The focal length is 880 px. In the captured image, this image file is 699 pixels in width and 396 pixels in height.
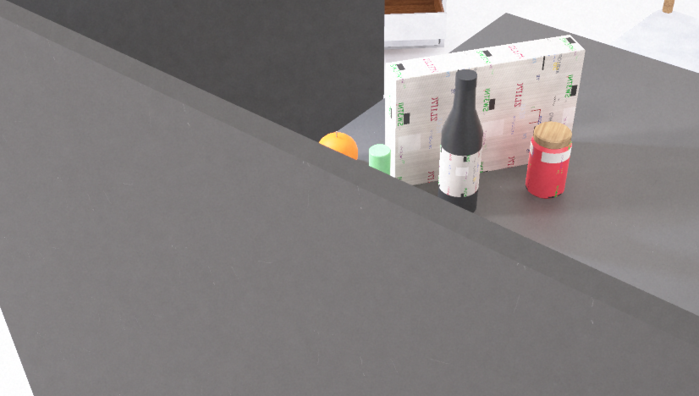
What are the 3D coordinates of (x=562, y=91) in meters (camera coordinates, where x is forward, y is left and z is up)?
(1.355, -0.329, 0.164)

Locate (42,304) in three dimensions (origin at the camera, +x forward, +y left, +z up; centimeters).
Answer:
(97.7, 34.2, -11.8)

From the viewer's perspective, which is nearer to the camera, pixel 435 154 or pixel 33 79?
pixel 33 79

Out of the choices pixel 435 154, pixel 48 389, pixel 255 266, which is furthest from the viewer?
pixel 435 154

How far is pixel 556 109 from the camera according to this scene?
1.373m

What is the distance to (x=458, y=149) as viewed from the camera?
1.248 metres

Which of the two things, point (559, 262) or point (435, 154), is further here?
point (435, 154)

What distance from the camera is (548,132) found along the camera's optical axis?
1305 millimetres

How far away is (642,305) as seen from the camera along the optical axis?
43.4cm

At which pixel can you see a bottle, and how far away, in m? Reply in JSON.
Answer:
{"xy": [461, 145], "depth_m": 1.243}

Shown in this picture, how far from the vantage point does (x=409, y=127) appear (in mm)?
1318

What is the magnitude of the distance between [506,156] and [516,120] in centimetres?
6.7

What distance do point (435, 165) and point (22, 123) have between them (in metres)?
0.739

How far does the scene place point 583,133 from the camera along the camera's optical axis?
1.495 metres

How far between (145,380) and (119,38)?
0.769 metres

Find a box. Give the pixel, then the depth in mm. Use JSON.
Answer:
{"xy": [503, 101], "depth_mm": 1336}

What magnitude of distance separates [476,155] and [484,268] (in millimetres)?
797

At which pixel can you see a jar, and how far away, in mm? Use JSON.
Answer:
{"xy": [548, 160], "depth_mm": 1305}

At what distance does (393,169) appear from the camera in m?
1.365

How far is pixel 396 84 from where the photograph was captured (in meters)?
1.264
